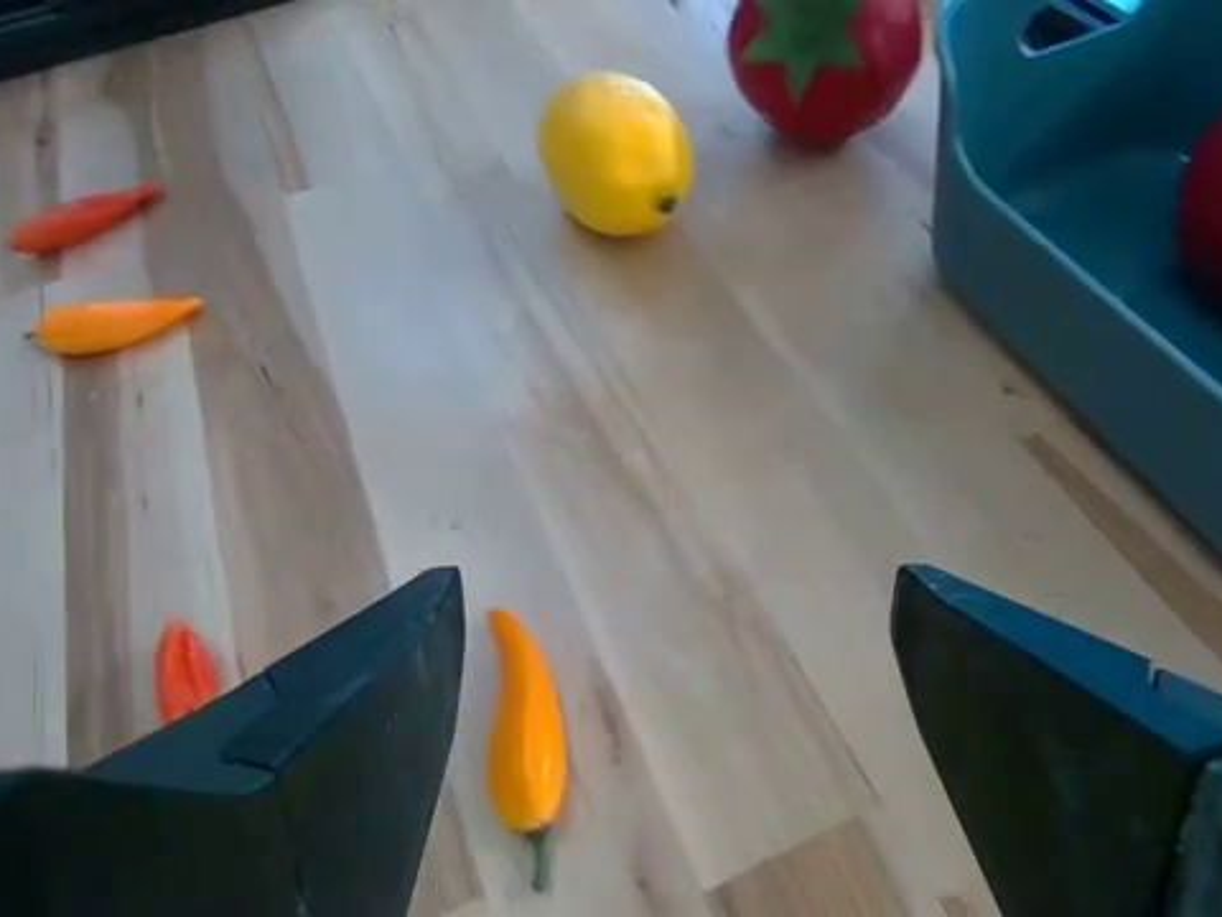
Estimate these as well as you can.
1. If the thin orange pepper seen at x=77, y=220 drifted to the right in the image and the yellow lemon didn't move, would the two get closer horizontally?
yes
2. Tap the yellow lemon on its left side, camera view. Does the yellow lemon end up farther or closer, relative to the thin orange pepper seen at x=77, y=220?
farther
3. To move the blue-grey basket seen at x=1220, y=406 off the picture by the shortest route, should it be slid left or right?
right
